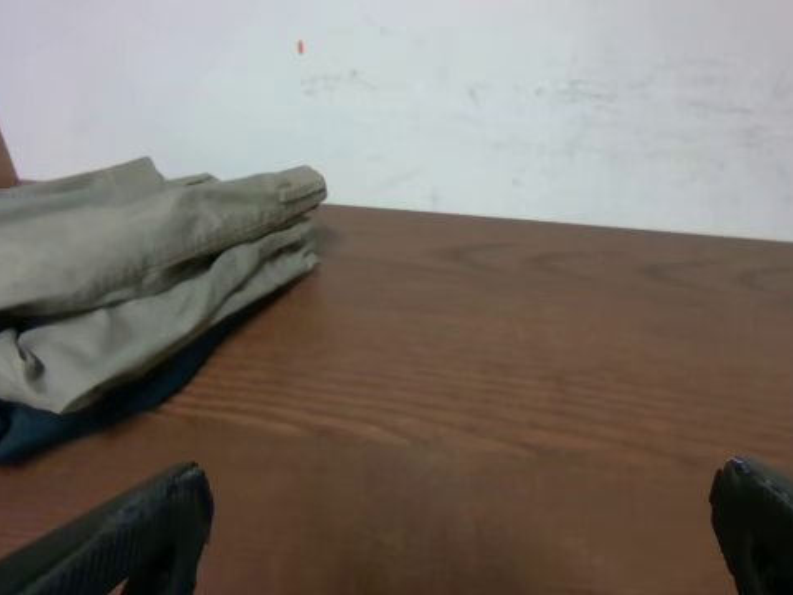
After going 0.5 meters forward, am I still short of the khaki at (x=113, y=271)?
nope

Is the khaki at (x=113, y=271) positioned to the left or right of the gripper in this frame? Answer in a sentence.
I'd say left.

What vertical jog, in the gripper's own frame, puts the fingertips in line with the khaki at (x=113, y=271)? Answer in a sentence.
It's 0.052 meters down.

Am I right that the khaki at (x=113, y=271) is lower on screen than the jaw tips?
Nope.

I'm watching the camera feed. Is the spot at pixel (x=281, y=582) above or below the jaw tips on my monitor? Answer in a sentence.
The spot at pixel (x=281, y=582) appears below the jaw tips in the picture.

